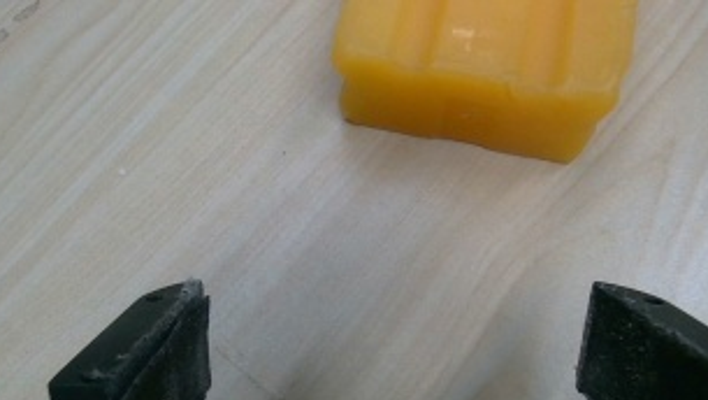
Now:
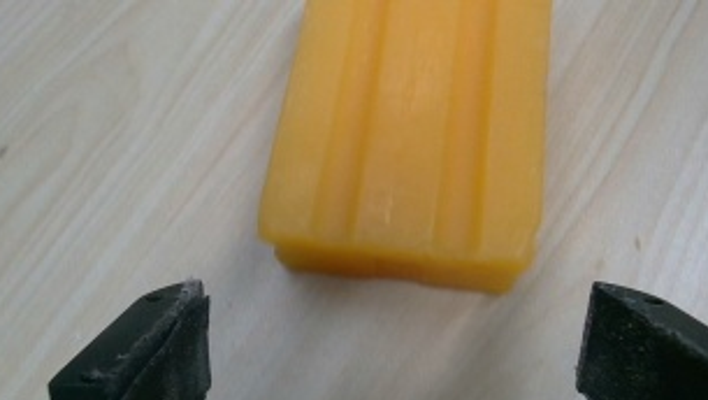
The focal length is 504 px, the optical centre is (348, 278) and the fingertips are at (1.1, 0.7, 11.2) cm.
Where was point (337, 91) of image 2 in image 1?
out of view
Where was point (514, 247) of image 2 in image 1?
[602, 83]
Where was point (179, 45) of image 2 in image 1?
out of view
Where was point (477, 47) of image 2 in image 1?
out of view
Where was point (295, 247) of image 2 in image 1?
[367, 77]
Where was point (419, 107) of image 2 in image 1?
out of view
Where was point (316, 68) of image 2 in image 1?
out of view
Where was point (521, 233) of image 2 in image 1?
[609, 70]
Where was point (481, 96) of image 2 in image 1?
out of view
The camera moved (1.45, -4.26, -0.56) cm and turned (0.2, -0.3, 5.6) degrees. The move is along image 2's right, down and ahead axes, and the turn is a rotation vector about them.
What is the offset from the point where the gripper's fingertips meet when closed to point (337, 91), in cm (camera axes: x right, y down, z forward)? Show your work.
In image 1: out of view, so can't triangulate
Estimated depth: about 13.8 cm
Right of the camera = (x - centre x) * depth / focal length = (337 - 348) * 13.8 / 504 = -0.3 cm
Down from the camera = (y - centre y) * depth / focal length = (91 - 278) * 13.8 / 504 = -5.1 cm
From the fingertips = (right, down, depth) - fingertips = (-0.3, -5.1, 13.8) - (1.1, 0.7, 11.2) = (-1.4, -5.8, 2.6) cm
Between the fingers? no
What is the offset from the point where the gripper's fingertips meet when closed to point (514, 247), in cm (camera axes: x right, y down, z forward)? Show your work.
In image 1: (602, 83)
Lens distortion: small
With the camera's turn undone = (602, 83) rotated by (-0.2, 0.3, -5.6) degrees = (585, 61)
Parallax in y = 61 - 247 = -186 px
Pixels from centre = 61 - 278 = -217 px
Depth = (focal length * move down - pixels from centre * move ahead) / parallax = (504 * (-4.26) - (-217) * (-0.56)) / (-186) = (-2147.04 - 121.52) / (-186) = -2268.56 / (-186) = 12.2 cm
Right of the camera = (x - centre x) * depth / focal length = (514 - 348) * 12.2 / 504 = 4.0 cm
Down from the camera = (y - centre y) * depth / focal length = (247 - 278) * 12.2 / 504 = -0.8 cm
From the fingertips = (right, down, depth) - fingertips = (4.0, -0.8, 12.2) - (1.1, 0.7, 11.2) = (2.9, -1.5, 1.0) cm
Between the fingers? maybe
